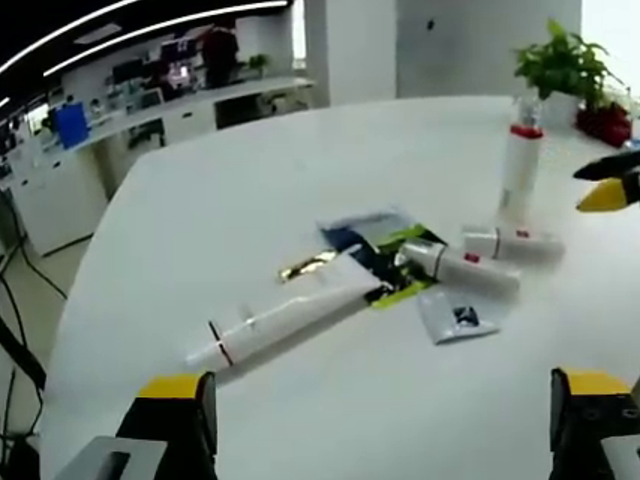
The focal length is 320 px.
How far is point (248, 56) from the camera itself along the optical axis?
491.6 cm

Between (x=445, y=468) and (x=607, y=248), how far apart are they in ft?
1.158

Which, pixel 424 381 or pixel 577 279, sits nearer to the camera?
pixel 424 381

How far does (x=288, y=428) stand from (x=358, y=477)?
0.061 m

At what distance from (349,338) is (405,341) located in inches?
1.83

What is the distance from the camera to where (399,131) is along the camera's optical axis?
29.60 inches

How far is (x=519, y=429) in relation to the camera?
0.516 feet

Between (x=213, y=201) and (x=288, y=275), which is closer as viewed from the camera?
(x=288, y=275)

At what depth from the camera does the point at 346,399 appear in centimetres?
20.9

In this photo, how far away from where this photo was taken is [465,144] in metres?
0.636

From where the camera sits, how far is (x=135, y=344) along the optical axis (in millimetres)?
273

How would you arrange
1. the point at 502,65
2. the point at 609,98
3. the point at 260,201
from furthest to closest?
the point at 502,65, the point at 609,98, the point at 260,201

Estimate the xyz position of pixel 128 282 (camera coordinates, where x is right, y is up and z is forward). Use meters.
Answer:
(-0.256, -0.054, 0.360)

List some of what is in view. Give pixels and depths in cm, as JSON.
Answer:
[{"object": "pale sachet", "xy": [457, 315], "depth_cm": 25.2}, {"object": "long white tube", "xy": [276, 317], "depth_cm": 25.6}, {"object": "potted plant", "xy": [565, 68], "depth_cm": 64.0}]

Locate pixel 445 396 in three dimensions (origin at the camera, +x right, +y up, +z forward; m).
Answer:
(0.087, -0.114, 0.196)

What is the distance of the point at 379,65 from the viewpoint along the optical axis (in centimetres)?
262.5

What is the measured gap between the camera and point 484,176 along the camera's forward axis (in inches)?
19.23

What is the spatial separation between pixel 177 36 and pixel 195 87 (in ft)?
5.044
